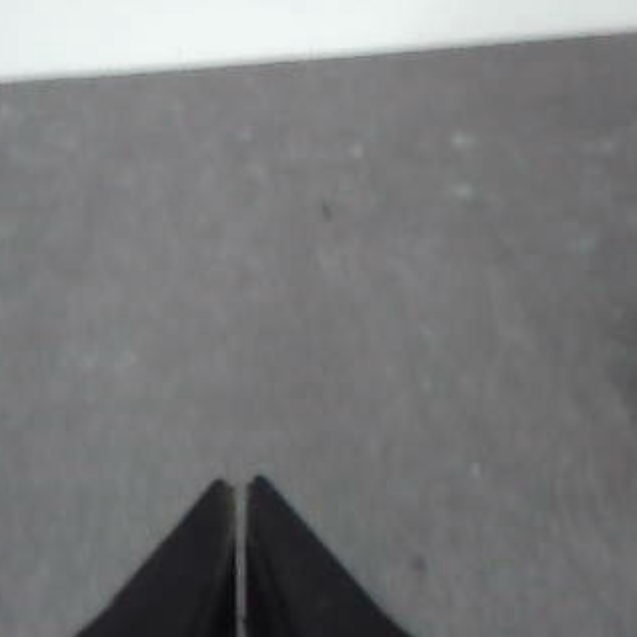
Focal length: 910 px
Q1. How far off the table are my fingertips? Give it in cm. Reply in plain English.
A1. The tips are 12.4 cm up.

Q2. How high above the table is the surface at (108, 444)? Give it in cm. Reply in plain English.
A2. It's 0.0 cm up.

